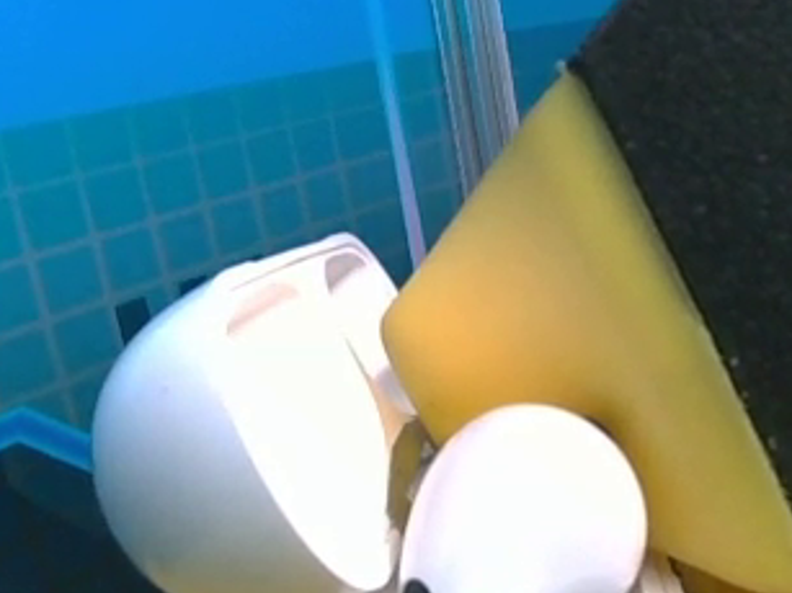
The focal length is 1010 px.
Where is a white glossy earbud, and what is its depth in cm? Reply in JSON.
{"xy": [522, 547], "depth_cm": 5.7}
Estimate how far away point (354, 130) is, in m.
0.702
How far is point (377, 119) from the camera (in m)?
0.720
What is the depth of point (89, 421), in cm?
54.7
